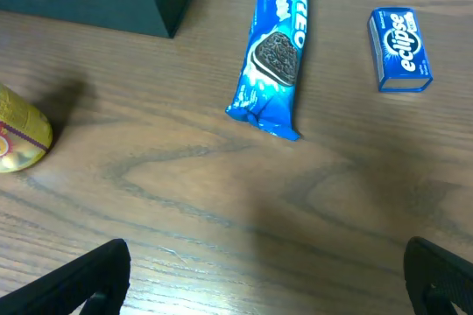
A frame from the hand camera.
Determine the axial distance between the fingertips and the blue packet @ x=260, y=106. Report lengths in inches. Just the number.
4.8
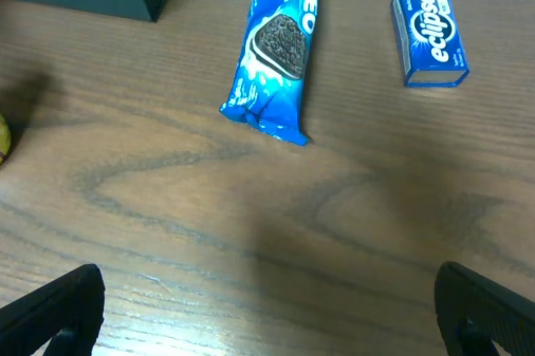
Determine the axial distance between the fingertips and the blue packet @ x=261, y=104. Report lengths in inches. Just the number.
4.8
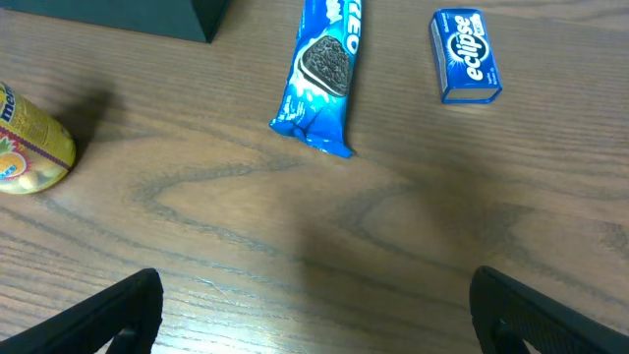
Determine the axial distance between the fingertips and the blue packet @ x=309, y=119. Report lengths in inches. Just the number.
4.8
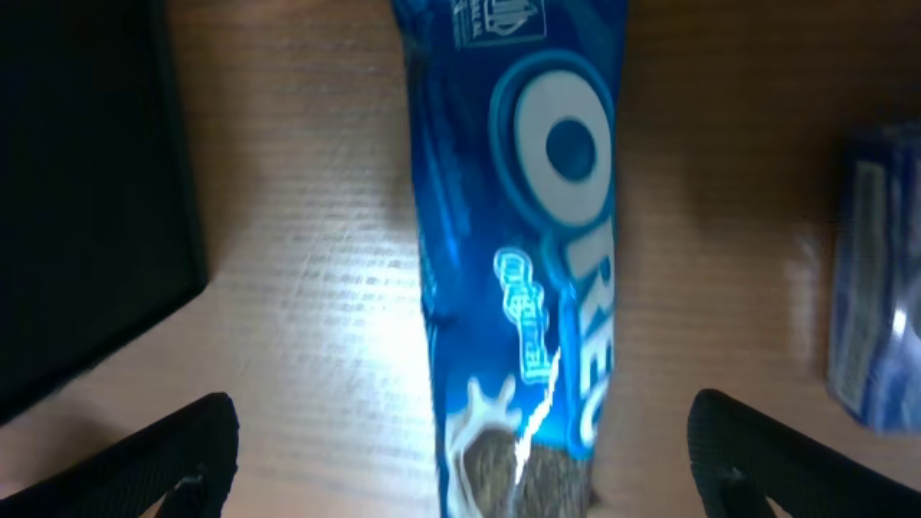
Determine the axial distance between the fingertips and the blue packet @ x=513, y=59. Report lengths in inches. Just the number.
0.7
